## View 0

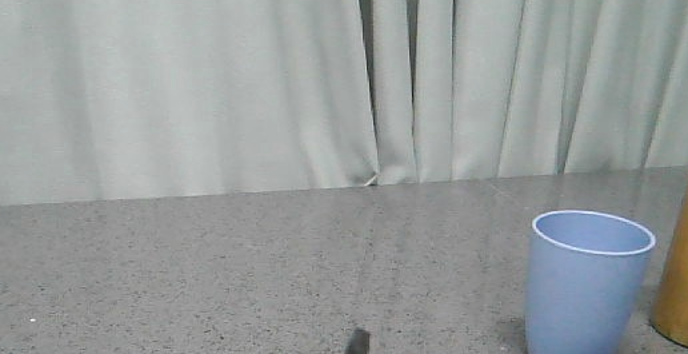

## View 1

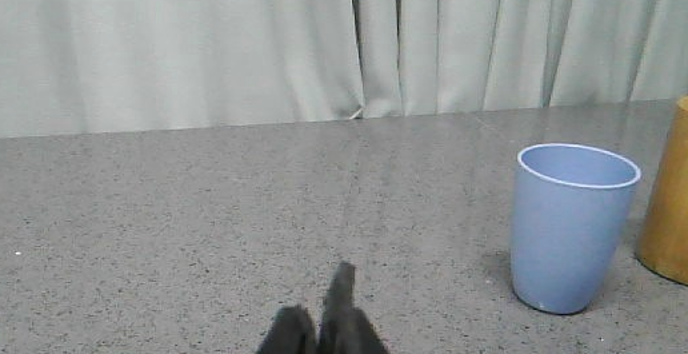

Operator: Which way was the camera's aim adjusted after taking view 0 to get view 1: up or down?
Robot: Down
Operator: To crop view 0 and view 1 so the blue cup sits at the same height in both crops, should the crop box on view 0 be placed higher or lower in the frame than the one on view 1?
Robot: Lower
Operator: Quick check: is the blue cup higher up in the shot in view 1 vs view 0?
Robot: Yes
